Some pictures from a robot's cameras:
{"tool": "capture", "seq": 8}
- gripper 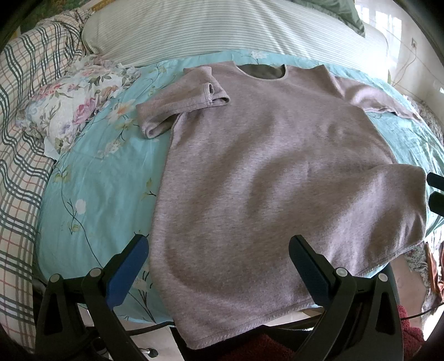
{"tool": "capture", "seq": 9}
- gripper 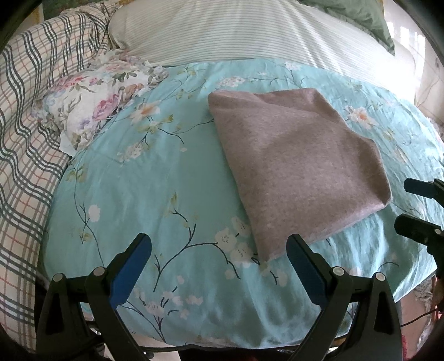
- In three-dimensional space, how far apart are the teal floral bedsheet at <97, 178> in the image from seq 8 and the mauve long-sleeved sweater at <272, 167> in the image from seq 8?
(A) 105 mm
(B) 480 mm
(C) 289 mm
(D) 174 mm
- (C) 289 mm
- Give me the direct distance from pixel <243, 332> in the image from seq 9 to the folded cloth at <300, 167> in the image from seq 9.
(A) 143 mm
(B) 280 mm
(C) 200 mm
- (C) 200 mm
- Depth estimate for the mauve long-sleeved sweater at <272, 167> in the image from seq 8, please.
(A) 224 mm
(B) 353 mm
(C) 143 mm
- (A) 224 mm
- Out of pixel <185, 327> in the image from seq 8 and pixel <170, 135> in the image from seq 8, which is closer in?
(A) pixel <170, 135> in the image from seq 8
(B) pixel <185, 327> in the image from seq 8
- (B) pixel <185, 327> in the image from seq 8
